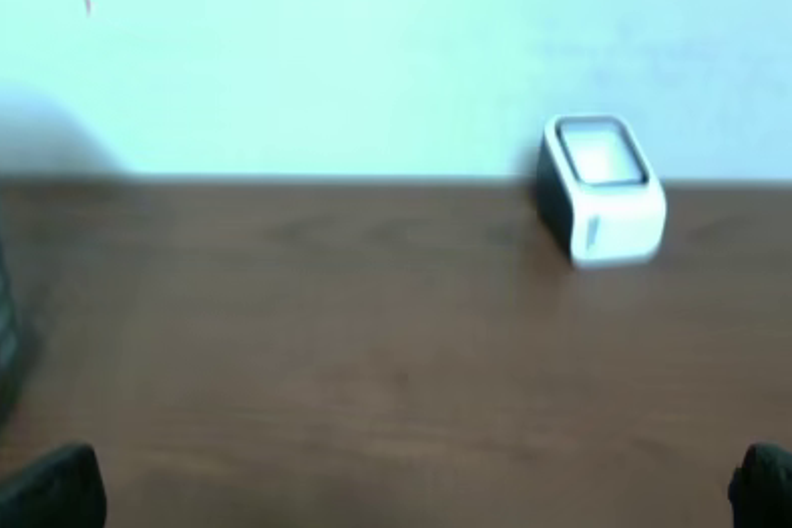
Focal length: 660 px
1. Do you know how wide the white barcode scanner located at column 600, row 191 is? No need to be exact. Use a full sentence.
The real width of the white barcode scanner located at column 600, row 191 is roughly 119 millimeters.
